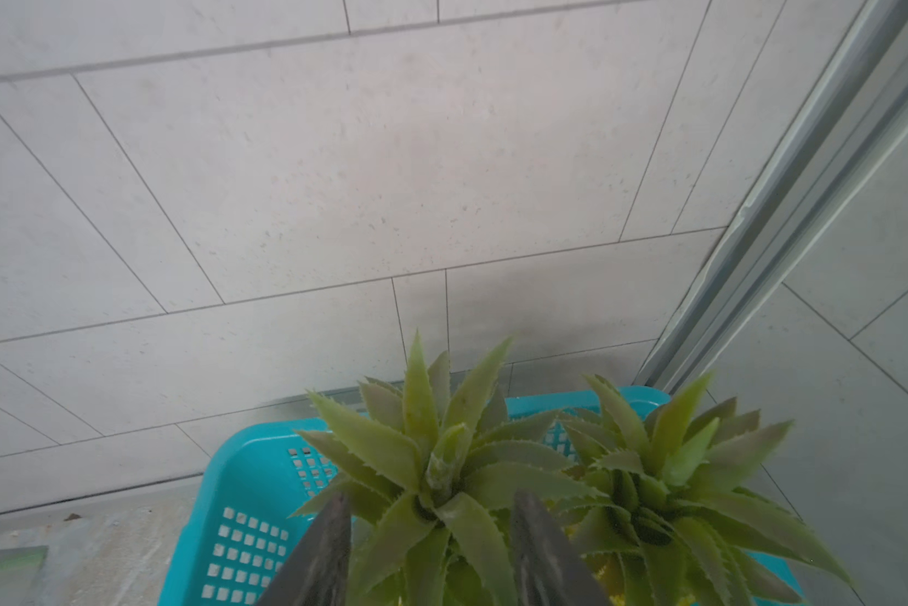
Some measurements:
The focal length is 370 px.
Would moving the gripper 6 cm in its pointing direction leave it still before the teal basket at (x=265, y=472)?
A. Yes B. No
A
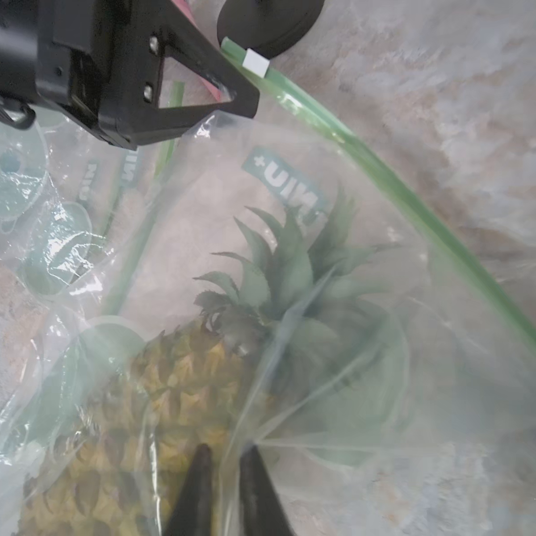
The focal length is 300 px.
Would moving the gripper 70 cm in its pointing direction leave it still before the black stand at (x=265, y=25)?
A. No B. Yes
A
